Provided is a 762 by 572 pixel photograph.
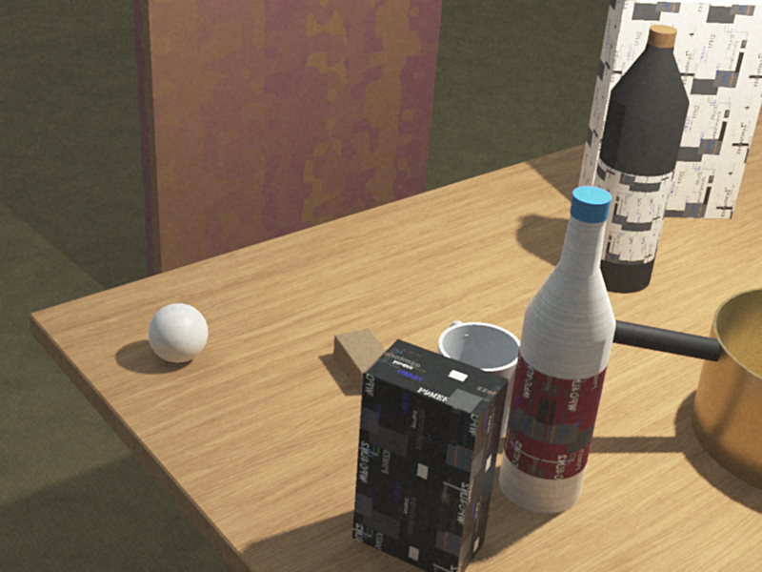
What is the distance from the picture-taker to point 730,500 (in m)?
1.03

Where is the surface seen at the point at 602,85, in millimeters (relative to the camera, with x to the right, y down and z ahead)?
(285, -258, 1426)

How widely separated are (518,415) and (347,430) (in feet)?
0.63

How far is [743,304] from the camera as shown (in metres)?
1.13

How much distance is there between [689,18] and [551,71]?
7.969 feet

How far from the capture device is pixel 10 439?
1.99 m

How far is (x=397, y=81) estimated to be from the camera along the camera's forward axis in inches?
92.81

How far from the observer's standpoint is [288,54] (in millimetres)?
2147

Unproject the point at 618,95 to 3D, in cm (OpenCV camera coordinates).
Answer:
(26.3, -21.0, 122.7)

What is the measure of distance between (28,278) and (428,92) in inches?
38.16

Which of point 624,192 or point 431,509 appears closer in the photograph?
point 431,509

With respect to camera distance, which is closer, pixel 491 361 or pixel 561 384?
pixel 561 384

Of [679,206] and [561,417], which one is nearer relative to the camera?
[561,417]

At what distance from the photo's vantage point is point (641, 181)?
1.25 meters

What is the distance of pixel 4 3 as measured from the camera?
398.6 cm

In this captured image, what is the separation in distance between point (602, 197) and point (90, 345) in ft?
1.91

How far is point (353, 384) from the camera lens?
1138 mm

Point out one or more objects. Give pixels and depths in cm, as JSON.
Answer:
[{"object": "box", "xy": [427, 457], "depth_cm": 86.8}, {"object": "ball", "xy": [177, 333], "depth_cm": 111.7}]
